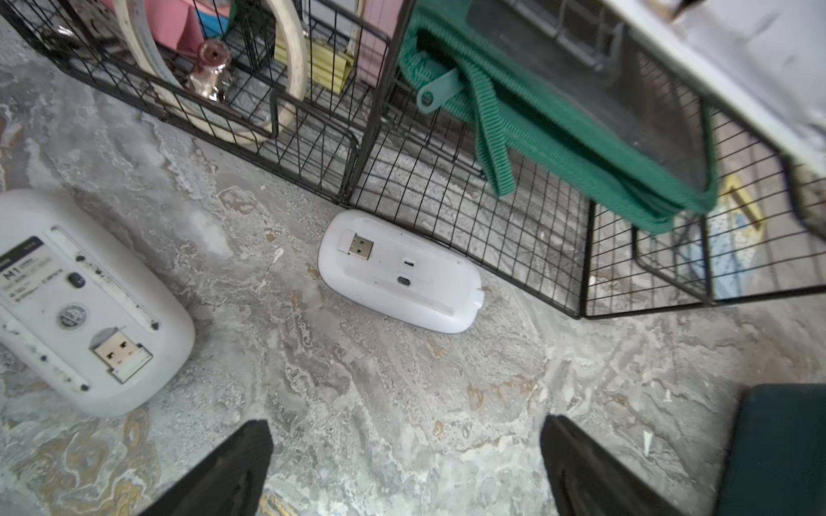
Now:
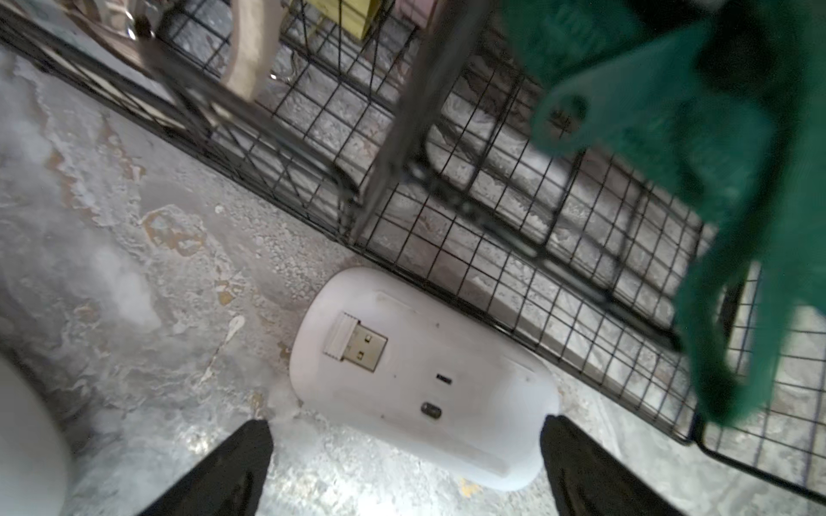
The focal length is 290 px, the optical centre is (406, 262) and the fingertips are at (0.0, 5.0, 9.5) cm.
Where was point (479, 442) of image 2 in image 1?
[434, 297]
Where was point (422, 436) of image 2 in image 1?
[400, 293]
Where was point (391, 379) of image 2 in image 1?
[378, 263]
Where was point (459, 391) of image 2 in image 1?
[418, 270]
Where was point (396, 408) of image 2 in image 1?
[383, 279]
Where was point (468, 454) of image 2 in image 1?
[428, 303]
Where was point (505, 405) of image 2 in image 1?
[446, 277]
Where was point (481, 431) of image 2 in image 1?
[434, 291]
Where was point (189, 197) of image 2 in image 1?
[245, 181]
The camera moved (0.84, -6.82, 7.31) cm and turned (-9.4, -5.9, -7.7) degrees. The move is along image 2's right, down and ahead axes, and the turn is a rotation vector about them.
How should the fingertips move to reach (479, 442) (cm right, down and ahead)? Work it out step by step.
Same point in image 1: (434, 297)
Lens distortion: small
Corrected for the turn = (434, 297) rotated by (9.4, 5.9, 7.7) degrees = (462, 255)
Parallax in y = 255 - 442 = -187 px
Pixels from centre = 255 - 262 = -7 px
Depth = (focal length * move down - pixels from centre * move ahead) / parallax = (290 * (-6.82) - (-7) * 7.31) / (-187) = (-1977.8 - (-51.17)) / (-187) = -1926.63 / (-187) = 10.3 cm
Right of the camera: about 2.6 cm
Down from the camera: about 6.0 cm
From the fingertips = (right, down, depth) - fingertips = (2.6, 6.0, 10.3) - (0.0, 5.0, 9.5) = (2.6, 1.0, 0.8) cm
Between the fingers? maybe
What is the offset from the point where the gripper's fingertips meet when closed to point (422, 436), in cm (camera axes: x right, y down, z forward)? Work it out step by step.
Same point in image 1: (400, 293)
Lens distortion: small
Corrected for the turn = (400, 293) rotated by (9.4, 5.9, 7.7) degrees = (429, 246)
Parallax in y = 246 - 436 = -190 px
Pixels from centre = 246 - 262 = -16 px
Depth = (focal length * move down - pixels from centre * move ahead) / parallax = (290 * (-6.82) - (-16) * 7.31) / (-190) = (-1977.8 - (-116.96)) / (-190) = -1860.84 / (-190) = 9.8 cm
Right of the camera: about 0.6 cm
Down from the camera: about 5.5 cm
From the fingertips = (right, down, depth) - fingertips = (0.6, 5.5, 9.8) - (0.0, 5.0, 9.5) = (0.6, 0.5, 0.3) cm
Between the fingers? yes
